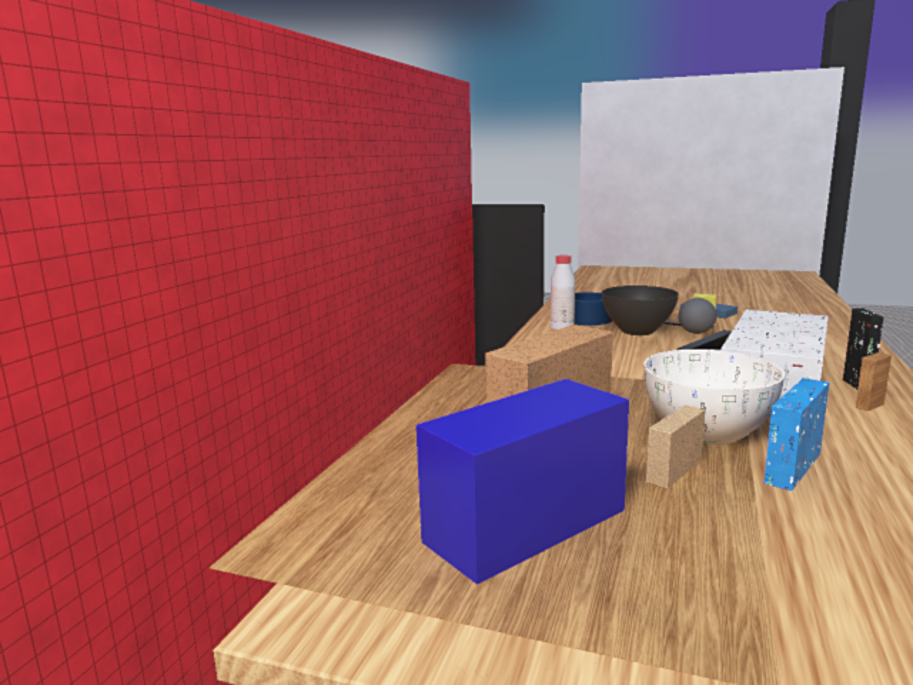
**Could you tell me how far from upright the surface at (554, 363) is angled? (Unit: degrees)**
1

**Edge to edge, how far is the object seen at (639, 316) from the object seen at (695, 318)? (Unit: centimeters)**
1.1

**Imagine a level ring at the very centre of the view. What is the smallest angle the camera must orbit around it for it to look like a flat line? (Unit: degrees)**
16

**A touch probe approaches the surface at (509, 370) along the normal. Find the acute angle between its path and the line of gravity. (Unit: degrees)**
90

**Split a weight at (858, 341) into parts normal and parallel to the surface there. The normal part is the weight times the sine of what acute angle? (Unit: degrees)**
0

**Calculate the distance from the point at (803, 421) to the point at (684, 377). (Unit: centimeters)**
21.8

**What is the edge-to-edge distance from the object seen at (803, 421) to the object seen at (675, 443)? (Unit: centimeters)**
6.8

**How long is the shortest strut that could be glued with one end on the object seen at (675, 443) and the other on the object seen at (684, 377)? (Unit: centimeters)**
0.9

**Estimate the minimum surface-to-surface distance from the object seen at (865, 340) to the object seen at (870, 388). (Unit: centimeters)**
3.5

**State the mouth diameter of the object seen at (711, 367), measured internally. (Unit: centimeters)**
15.1

